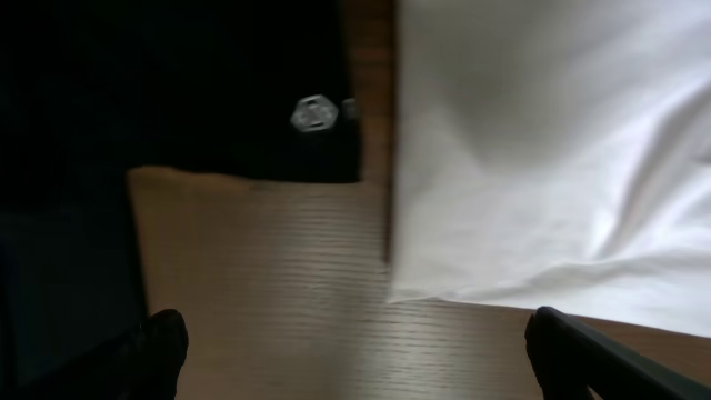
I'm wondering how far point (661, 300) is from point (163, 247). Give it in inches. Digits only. 10.9
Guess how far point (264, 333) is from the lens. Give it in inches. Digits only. 8.2
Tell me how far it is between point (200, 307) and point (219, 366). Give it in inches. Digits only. 1.6
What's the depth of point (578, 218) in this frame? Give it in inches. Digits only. 7.4
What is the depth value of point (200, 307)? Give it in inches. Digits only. 8.1
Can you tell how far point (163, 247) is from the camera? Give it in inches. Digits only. 7.7
